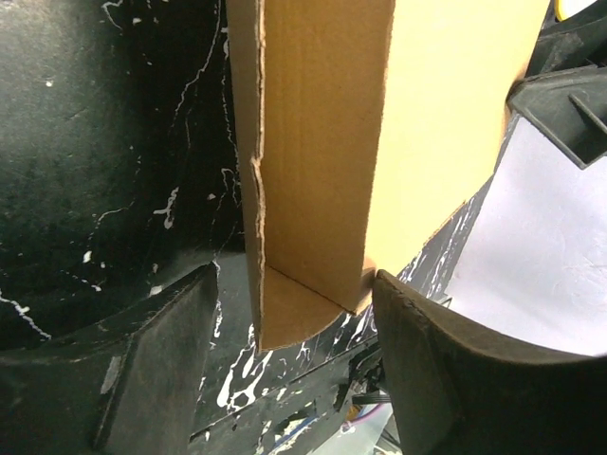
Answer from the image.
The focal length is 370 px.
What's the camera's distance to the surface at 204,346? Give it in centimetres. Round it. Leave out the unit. 13
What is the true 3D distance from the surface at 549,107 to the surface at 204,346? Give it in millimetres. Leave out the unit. 239
